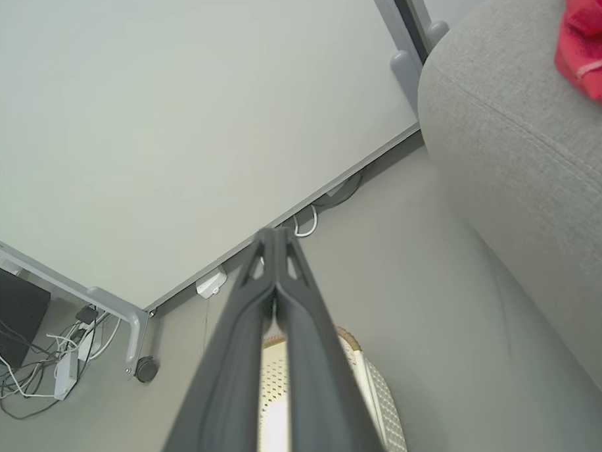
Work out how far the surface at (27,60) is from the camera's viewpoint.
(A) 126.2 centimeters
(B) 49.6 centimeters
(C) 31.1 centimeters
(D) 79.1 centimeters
B
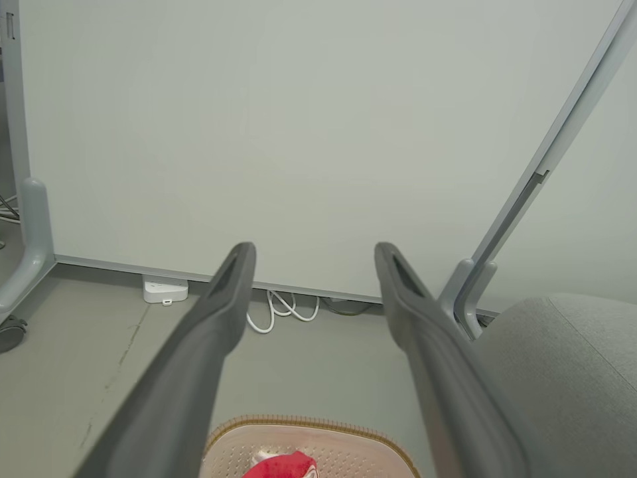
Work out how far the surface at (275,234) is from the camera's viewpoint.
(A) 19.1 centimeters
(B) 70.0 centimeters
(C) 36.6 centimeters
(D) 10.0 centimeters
B
